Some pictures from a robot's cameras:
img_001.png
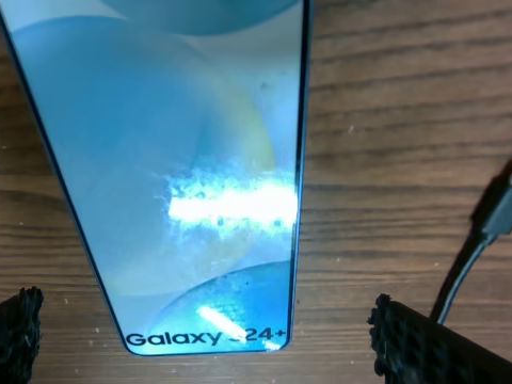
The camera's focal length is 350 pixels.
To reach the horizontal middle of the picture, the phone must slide right.
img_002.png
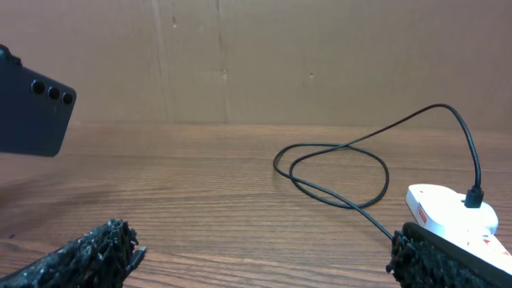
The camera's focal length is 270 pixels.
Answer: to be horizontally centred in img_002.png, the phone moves right.
